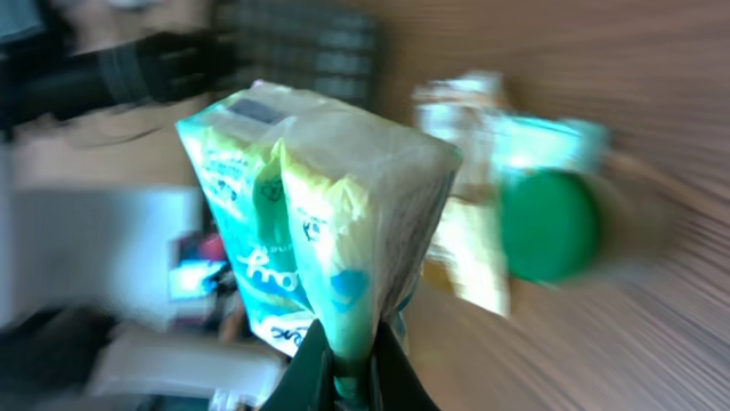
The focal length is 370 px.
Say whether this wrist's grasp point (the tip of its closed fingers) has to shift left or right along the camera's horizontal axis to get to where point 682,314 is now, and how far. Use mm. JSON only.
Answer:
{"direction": "right", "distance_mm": 183}

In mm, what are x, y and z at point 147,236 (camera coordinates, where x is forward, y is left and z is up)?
(1633, 949, -146)

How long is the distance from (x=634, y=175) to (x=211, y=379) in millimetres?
456

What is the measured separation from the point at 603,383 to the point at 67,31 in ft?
1.74

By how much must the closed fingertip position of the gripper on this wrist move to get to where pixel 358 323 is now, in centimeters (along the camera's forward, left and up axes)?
(-2.4, 0.0, 1.2)

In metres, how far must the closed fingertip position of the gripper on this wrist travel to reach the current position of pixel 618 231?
0.16

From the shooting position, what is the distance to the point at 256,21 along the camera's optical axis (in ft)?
1.61

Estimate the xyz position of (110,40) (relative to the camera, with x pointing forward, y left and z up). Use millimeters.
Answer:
(347, 238, 155)

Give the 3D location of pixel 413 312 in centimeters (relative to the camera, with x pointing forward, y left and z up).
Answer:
(47.8, -6.7, -14.0)

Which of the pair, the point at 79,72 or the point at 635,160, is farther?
the point at 79,72

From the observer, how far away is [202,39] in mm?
349

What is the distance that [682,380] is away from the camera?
8.15 inches

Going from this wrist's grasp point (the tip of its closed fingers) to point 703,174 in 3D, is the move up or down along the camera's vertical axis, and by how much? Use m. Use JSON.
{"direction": "up", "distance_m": 0.051}

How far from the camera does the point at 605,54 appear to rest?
0.26 meters

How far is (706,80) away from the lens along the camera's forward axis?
204 mm

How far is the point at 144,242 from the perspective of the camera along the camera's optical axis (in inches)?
64.39

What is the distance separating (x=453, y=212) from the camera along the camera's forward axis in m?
0.33

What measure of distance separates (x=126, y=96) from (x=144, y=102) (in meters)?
0.02

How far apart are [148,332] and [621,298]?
447mm

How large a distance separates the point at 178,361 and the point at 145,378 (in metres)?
0.04

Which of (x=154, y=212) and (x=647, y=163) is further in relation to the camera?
(x=154, y=212)

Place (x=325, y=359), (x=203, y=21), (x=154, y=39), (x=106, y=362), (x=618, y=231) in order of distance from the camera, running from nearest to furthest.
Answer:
1. (x=325, y=359)
2. (x=618, y=231)
3. (x=154, y=39)
4. (x=106, y=362)
5. (x=203, y=21)

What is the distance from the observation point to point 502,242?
226 millimetres

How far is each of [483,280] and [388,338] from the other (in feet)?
0.88

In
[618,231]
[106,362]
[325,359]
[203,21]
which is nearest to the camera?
[325,359]

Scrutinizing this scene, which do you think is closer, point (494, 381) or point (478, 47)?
point (494, 381)

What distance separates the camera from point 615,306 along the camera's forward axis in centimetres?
24.3
